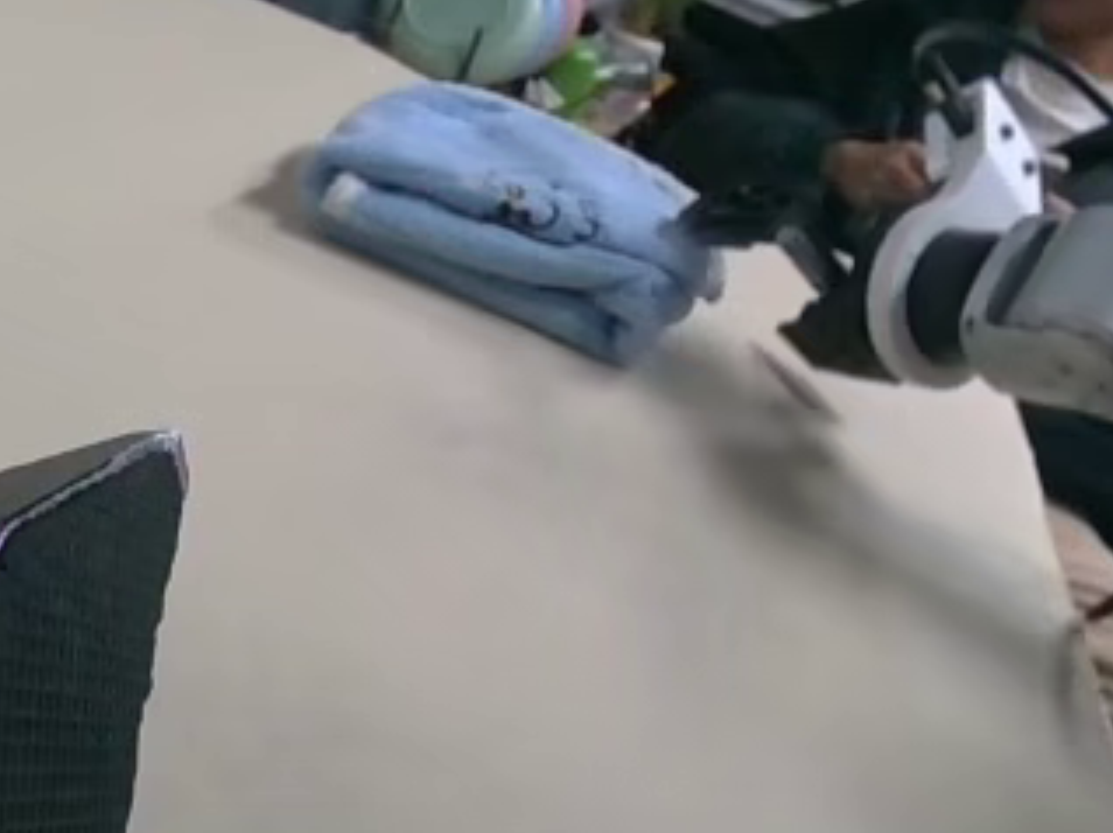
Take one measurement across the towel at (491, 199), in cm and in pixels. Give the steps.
True size ≈ 15.6 cm
Edges: (333, 130), (711, 297)
Apparent size = √((711 − 333)² + (297 − 130)²) = 413 px
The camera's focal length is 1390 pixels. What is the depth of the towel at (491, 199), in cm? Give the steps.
Depth = focal length × true size ÷ apparent size = 1390 × 15.6 ÷ 413 = 52.5 cm
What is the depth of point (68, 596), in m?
0.081
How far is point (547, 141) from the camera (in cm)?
56.8
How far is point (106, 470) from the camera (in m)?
0.089
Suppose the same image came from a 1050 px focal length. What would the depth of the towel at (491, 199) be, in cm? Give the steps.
Depth = focal length × true size ÷ apparent size = 1050 × 15.6 ÷ 413 = 39.7 cm
